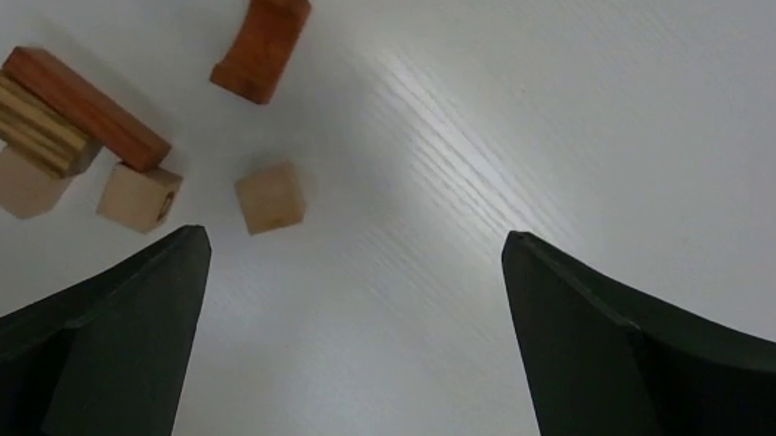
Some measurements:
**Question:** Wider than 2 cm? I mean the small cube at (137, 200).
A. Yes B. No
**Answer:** A. Yes

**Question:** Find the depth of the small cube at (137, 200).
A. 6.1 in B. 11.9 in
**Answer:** B. 11.9 in

